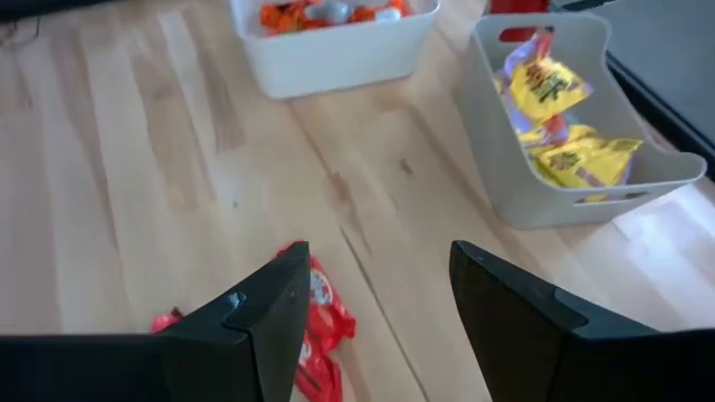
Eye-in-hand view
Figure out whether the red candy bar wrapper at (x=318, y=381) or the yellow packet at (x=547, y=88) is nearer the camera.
red candy bar wrapper
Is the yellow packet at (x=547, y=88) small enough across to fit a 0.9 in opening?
No.
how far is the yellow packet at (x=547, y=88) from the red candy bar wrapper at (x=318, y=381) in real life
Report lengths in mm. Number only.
308
